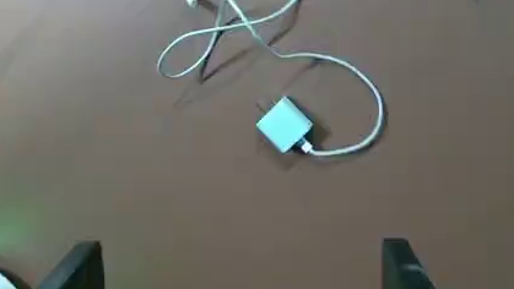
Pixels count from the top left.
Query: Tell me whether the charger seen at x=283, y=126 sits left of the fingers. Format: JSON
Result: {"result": false}
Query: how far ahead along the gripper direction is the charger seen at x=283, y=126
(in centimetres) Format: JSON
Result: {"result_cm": 33.1}
